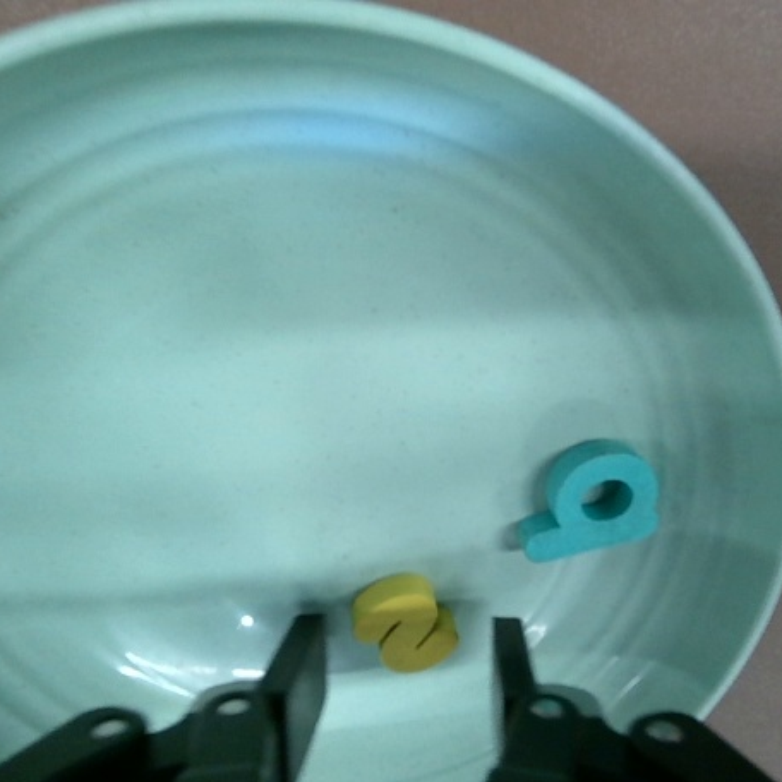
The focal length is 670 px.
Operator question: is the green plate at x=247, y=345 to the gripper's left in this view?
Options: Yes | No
Yes
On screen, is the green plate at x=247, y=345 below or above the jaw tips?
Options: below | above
above
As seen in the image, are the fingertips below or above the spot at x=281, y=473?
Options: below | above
below
